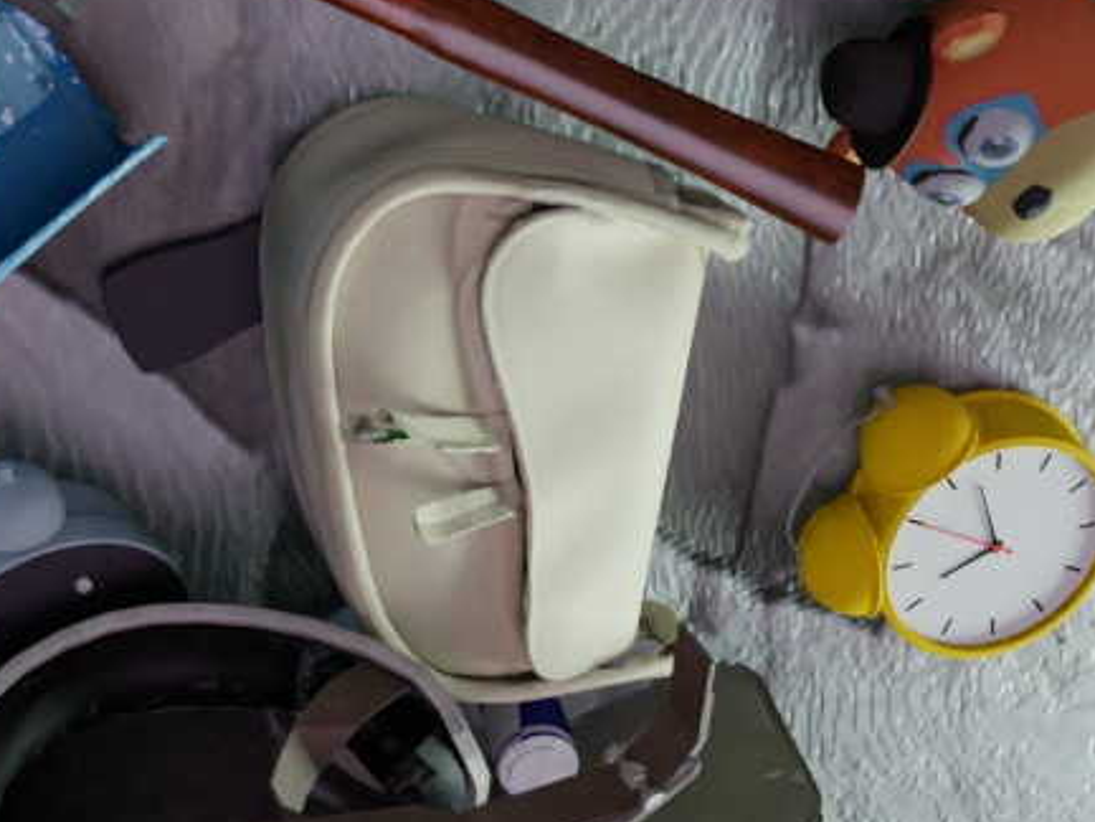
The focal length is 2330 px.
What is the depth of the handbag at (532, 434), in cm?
86.0
